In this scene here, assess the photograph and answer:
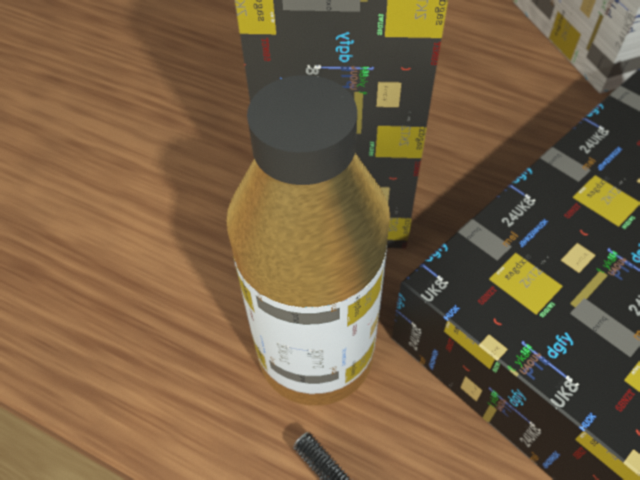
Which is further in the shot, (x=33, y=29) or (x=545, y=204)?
(x=33, y=29)

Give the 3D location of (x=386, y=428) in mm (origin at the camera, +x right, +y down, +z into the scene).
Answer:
(29, 82, 268)

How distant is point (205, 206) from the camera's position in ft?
1.12

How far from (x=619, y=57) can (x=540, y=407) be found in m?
0.24

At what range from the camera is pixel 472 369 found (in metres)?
0.25

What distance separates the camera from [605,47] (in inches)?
14.55

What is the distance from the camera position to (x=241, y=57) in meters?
0.41

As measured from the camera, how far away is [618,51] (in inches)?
14.19

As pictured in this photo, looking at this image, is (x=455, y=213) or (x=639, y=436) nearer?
(x=639, y=436)

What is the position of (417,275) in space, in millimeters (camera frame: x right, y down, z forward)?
(40, 14, 250)

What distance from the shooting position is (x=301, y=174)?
0.17 m

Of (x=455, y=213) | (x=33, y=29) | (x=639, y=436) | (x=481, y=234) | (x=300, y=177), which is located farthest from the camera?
(x=33, y=29)

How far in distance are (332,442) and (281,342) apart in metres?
0.07

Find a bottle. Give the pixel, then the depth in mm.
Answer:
(309, 241), 182 mm

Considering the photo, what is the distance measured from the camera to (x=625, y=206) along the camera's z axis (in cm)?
26.9

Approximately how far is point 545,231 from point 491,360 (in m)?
0.07

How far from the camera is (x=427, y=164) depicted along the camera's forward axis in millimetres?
356

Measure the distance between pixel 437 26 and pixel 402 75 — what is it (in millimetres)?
24
